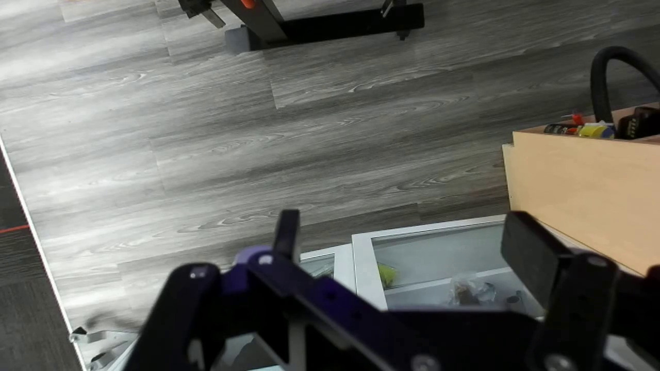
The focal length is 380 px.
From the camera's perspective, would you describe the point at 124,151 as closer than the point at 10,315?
Yes

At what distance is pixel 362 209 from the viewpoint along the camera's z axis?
1505 mm

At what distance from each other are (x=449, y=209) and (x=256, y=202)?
769mm

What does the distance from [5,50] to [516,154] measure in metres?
1.90

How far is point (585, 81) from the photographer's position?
4.585 ft

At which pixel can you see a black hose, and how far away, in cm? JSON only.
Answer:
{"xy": [598, 85], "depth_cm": 123.2}

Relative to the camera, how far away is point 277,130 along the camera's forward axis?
1.44m

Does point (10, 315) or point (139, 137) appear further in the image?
point (10, 315)

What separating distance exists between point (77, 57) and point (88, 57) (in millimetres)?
42

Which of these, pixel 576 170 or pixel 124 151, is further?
pixel 124 151

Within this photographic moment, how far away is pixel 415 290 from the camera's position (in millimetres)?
1085

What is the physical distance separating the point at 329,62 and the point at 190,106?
0.55 metres

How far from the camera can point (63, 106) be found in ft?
4.71

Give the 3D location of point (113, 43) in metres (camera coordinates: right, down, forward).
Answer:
(-0.802, -0.525, 1.389)

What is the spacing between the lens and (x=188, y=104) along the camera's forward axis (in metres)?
1.43

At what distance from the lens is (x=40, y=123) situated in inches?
57.08

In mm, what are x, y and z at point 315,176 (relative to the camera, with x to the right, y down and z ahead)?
(-65, -38, 1478)

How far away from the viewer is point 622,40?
4.480ft
